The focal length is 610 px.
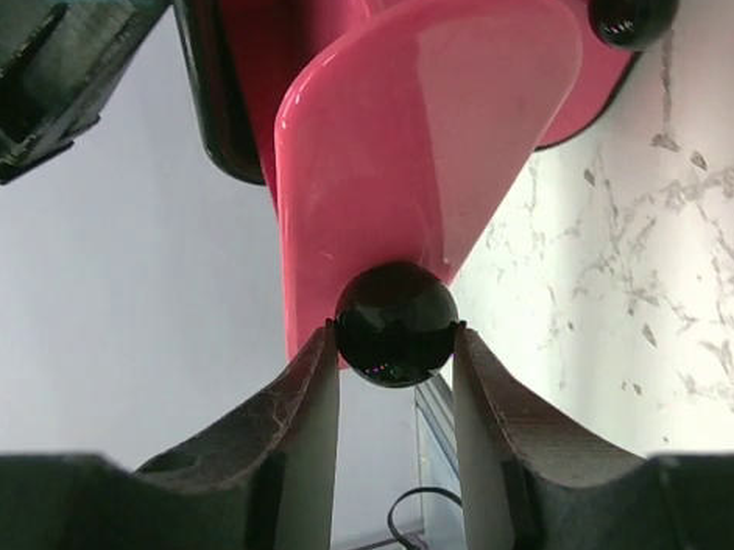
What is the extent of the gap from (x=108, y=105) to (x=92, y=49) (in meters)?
0.375

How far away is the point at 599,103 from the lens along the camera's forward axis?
0.250 m

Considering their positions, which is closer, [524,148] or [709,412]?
[524,148]

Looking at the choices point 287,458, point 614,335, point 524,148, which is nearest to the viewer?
point 287,458

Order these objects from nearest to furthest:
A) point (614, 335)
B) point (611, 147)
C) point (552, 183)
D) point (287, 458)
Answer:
point (287, 458) → point (611, 147) → point (614, 335) → point (552, 183)

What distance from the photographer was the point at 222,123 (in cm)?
23.1

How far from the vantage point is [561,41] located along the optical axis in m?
0.114

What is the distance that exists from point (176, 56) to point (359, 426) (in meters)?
0.550

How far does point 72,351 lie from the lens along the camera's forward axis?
64.7 cm

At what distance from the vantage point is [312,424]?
0.090 metres

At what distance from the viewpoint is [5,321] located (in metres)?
0.618

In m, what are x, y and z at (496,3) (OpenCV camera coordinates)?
(0.023, -0.048, 0.104)

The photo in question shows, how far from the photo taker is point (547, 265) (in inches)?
14.63

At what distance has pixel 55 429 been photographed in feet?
2.210

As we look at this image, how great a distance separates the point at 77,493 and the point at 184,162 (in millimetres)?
602

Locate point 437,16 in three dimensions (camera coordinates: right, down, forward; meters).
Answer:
(0.012, -0.045, 0.103)

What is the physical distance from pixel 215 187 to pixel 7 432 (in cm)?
33.9

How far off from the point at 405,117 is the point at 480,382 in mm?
53

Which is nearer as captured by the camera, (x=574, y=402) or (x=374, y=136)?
(x=374, y=136)

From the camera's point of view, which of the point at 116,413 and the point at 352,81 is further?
the point at 116,413

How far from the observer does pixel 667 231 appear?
256 millimetres

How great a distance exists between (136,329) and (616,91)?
547 millimetres

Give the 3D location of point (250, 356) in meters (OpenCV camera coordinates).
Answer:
(-0.131, 0.091, 0.705)
